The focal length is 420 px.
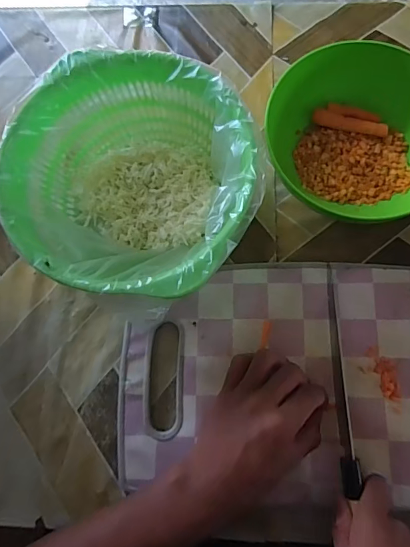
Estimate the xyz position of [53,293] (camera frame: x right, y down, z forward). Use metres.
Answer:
(-0.161, 0.017, 0.468)

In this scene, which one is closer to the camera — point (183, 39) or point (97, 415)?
point (97, 415)

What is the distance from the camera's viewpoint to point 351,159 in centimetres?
44.0

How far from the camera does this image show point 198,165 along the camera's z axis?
1.463ft

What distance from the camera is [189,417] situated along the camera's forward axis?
16.86 inches

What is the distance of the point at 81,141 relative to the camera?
0.44 m

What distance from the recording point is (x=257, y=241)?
1.499 feet

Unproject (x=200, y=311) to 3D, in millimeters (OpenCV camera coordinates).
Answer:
(-3, 35, 442)

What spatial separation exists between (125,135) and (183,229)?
0.14 m

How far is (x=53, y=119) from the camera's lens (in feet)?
1.29

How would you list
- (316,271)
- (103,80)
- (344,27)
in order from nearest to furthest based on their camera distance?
(103,80) → (316,271) → (344,27)

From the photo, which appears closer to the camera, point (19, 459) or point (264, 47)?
point (19, 459)

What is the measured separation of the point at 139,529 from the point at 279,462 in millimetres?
123

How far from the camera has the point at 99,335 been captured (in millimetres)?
458

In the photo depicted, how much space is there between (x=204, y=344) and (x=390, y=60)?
0.35 m

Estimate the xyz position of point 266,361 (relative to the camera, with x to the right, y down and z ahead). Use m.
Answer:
(0.056, 0.076, 0.391)

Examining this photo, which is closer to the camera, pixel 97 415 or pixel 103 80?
pixel 103 80

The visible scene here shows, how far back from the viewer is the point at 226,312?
440 millimetres

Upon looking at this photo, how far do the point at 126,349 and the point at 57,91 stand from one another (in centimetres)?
25.8

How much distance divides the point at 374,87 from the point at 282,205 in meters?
0.16

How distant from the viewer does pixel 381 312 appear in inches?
16.58

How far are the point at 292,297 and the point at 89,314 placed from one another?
0.21 metres

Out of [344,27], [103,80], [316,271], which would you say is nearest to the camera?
[103,80]
